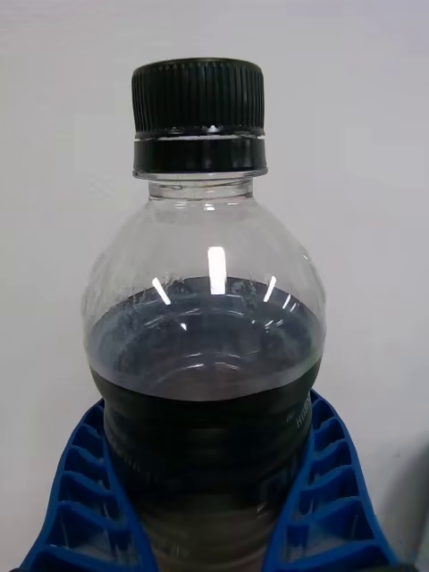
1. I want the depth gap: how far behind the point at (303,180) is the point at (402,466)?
~8.5 cm
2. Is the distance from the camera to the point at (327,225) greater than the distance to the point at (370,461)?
no
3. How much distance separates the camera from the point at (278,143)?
~22.2 cm
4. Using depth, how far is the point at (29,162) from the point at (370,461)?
~35.5 cm
